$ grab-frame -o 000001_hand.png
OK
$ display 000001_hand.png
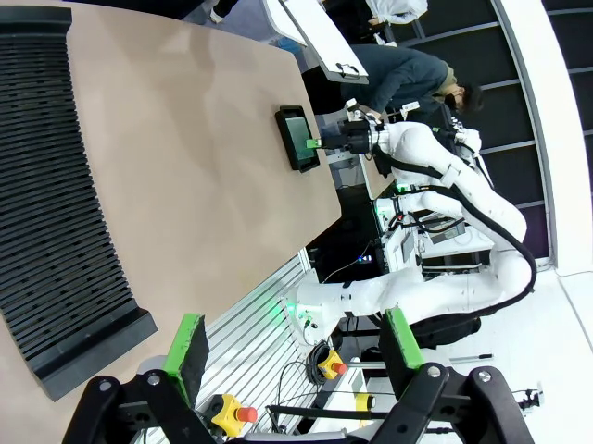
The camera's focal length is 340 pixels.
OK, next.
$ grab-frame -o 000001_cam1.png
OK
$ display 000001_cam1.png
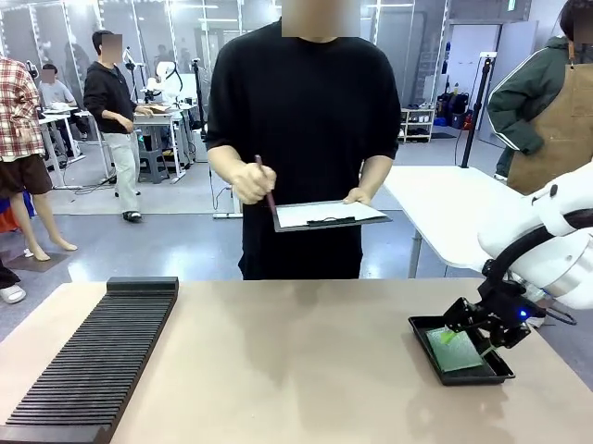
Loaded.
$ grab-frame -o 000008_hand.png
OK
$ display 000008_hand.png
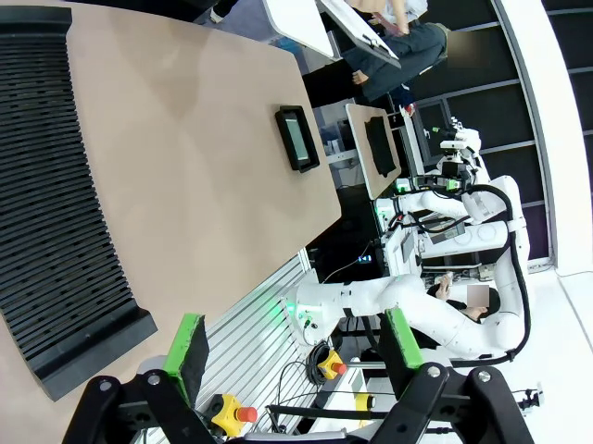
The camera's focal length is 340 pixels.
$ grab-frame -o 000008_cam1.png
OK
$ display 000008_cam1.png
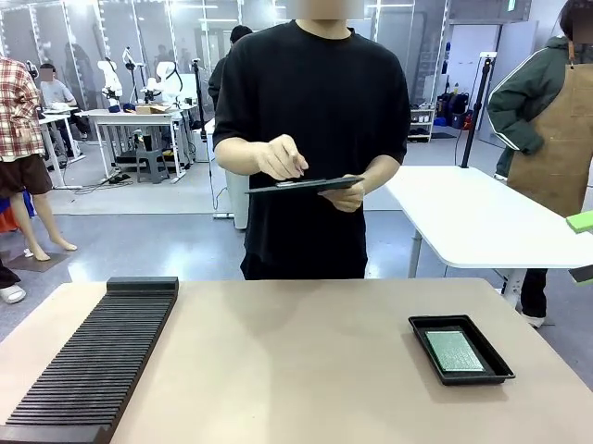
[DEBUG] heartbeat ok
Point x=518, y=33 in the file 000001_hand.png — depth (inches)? approximately 121.9 inches
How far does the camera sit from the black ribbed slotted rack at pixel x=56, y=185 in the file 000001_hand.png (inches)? approximately 13.1 inches
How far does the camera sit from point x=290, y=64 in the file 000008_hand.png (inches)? approximately 39.6 inches
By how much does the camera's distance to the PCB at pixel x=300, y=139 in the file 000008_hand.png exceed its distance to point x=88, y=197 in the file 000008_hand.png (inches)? approximately 22.9 inches
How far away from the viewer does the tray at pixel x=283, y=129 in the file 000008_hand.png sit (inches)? approximately 34.4 inches
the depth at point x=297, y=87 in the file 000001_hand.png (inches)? approximately 40.2 inches
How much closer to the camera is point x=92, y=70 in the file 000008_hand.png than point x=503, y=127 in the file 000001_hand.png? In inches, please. 136.6 inches
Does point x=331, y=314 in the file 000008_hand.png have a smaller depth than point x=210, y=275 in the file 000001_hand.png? no
